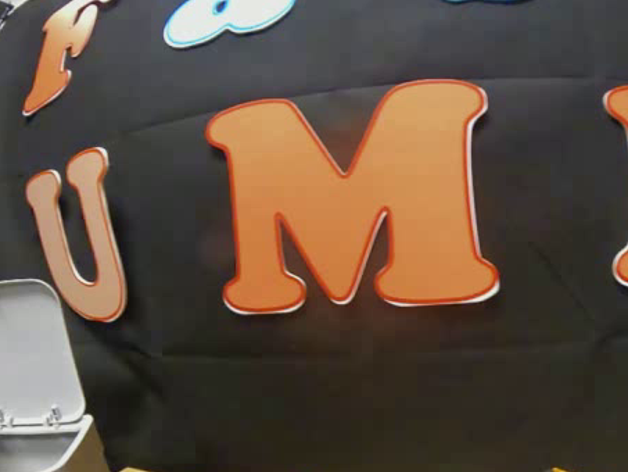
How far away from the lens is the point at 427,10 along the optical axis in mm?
533

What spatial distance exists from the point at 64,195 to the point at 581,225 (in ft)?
2.667

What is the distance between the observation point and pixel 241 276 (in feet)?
1.969

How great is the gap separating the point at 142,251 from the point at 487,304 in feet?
1.659

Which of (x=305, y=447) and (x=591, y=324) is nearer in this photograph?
(x=591, y=324)

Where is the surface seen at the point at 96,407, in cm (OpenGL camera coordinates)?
(-42.6, -33.4, -71.1)

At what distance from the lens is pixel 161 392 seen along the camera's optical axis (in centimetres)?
67.1

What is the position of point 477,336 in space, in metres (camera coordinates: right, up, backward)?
(0.201, -0.141, -0.513)

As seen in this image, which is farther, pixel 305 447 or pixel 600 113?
pixel 305 447

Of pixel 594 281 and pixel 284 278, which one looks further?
pixel 284 278

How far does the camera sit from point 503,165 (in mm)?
494

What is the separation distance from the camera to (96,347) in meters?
0.702

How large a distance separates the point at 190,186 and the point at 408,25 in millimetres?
388

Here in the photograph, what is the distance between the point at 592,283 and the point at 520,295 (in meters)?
0.095

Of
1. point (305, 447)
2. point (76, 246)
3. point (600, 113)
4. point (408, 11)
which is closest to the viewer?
point (600, 113)

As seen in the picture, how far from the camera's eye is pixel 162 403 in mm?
674

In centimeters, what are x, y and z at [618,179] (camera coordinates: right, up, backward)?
(36.4, 9.0, -45.1)

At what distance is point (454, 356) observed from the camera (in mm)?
524

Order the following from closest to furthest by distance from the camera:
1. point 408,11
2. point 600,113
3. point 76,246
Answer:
point 600,113, point 408,11, point 76,246

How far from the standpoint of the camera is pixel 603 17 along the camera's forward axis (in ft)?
1.507

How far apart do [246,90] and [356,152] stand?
20.2cm

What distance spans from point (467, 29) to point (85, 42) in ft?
2.356

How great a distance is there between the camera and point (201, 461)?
668 mm
